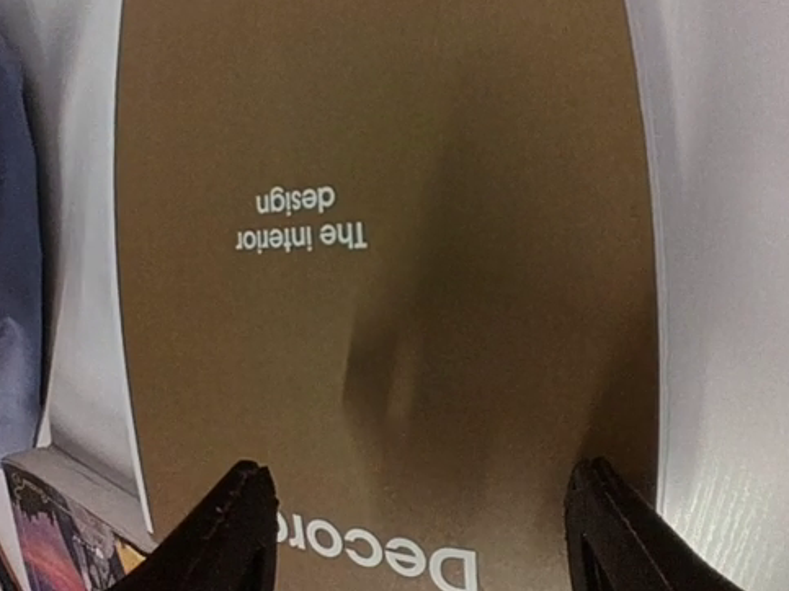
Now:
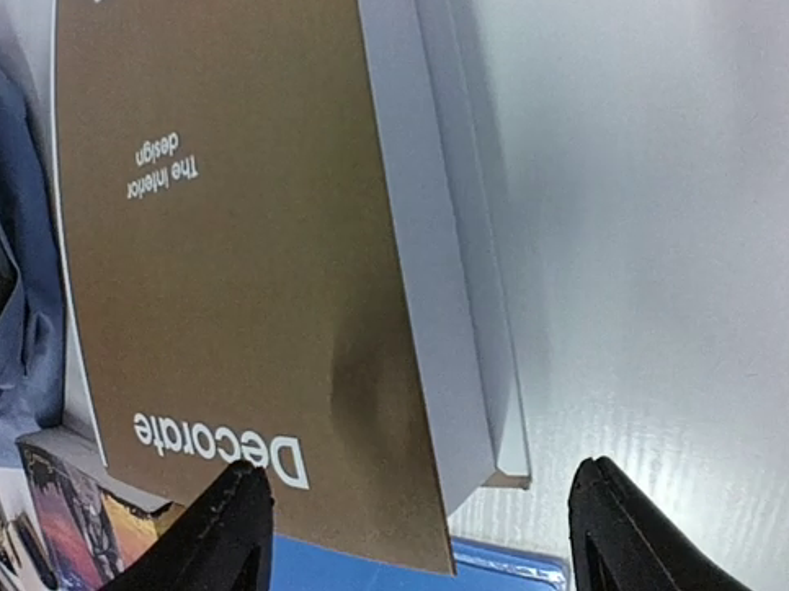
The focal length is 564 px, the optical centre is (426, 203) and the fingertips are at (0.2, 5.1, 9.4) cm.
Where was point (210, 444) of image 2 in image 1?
[334, 542]
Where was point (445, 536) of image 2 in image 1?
out of view
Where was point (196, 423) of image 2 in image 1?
[316, 519]
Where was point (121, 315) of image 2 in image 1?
[206, 381]
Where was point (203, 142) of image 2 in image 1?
[379, 210]
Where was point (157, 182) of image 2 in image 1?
[292, 240]
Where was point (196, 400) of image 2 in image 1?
[318, 494]
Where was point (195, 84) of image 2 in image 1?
[368, 131]
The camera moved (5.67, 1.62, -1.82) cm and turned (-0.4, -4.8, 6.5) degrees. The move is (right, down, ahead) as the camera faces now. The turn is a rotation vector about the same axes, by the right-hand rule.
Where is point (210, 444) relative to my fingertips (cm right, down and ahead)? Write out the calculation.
Same point in image 1: (334, 542)
Lens distortion: too large to triangulate
Depth ≈ 13.8 cm
Right of the camera ≈ -5.9 cm
Down from the camera ≈ 6.6 cm
Offset = (right, down, depth) − fingertips = (-5.9, 6.6, 13.8) − (0.2, 5.1, 9.4) = (-6.1, 1.5, 4.4) cm
Would closing now pinch that exact spot? no
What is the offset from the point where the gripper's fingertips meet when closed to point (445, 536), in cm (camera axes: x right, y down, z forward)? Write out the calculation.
Same point in image 1: out of view, so can't triangulate
Depth ≈ 10.2 cm
Right of the camera ≈ 0.4 cm
Down from the camera ≈ 6.8 cm
Offset = (right, down, depth) − fingertips = (0.4, 6.8, 10.2) − (0.2, 5.1, 9.4) = (0.2, 1.7, 0.8) cm
Would closing now pinch that exact spot? no
